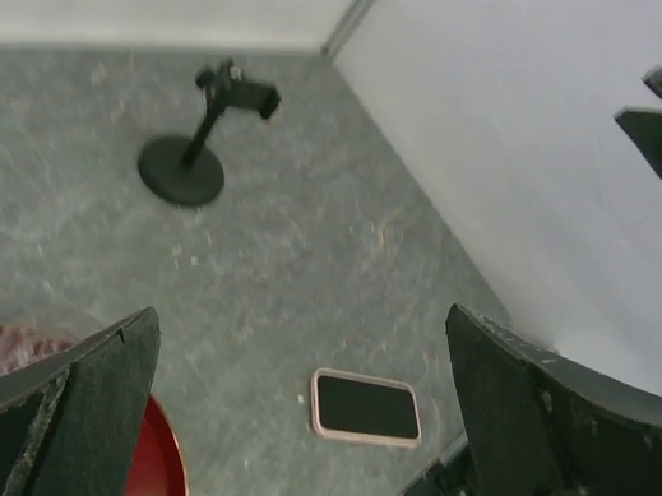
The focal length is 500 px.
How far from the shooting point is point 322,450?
0.550 metres

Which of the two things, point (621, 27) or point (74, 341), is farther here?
point (621, 27)

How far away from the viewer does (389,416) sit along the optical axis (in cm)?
61.3

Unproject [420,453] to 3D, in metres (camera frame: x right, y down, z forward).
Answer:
(0.110, 0.255, 0.621)

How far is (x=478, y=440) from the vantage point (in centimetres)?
12.2

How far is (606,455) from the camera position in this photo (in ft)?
0.234

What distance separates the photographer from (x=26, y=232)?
1.618ft

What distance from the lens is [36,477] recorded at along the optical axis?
79 mm

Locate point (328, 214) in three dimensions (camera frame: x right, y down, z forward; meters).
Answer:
(-0.005, -0.050, 0.759)

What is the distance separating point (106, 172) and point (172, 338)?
219 millimetres

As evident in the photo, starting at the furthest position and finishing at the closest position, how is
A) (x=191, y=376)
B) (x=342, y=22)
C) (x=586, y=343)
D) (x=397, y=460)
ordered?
(x=342, y=22)
(x=586, y=343)
(x=397, y=460)
(x=191, y=376)

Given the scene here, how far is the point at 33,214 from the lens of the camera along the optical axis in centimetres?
50.8

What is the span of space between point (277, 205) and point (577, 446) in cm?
64.8

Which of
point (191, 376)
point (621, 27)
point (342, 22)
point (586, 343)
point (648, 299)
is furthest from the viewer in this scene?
point (342, 22)

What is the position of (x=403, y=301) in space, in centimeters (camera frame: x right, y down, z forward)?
(10.7, 8.0, 74.9)

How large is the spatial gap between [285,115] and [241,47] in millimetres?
155

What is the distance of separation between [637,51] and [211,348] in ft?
2.288

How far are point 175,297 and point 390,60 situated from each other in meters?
0.659

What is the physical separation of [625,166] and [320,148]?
46.2 cm

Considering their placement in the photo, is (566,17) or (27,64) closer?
(27,64)

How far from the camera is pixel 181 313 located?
54.3cm

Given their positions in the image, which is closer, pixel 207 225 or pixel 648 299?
pixel 207 225

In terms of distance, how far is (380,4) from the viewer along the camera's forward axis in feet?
3.132
